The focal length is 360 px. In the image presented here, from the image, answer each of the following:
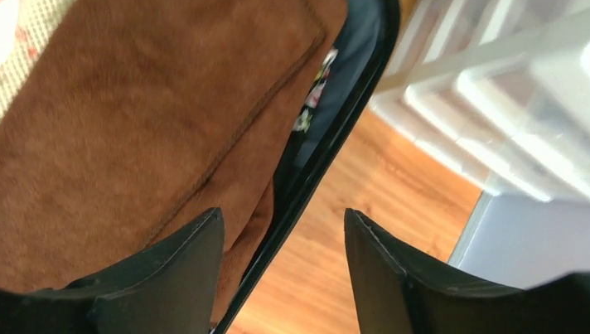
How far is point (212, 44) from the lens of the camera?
288 mm

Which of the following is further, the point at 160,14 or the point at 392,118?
the point at 392,118

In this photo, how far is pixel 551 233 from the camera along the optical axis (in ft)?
1.394

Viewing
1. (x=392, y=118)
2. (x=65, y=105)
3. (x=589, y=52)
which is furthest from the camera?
(x=392, y=118)

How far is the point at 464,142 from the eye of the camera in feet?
1.202

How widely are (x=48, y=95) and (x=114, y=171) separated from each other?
0.074 m

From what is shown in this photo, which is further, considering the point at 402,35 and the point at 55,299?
the point at 402,35

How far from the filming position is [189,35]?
0.937 ft

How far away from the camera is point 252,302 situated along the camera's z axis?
0.375 metres

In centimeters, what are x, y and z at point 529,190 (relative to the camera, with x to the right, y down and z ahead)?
(26.5, 2.6, 40.5)

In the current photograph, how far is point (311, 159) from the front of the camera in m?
0.313

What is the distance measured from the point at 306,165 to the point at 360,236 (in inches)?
7.97

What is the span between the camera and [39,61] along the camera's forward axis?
26.1 cm

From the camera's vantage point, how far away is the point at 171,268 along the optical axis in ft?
0.269

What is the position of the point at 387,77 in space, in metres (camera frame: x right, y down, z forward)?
(0.103, -0.099, 0.399)

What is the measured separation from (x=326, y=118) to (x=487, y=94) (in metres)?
0.130

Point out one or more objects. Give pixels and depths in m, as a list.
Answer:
- brown towel (129, 108): 0.272 m

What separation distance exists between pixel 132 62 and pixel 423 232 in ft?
1.229
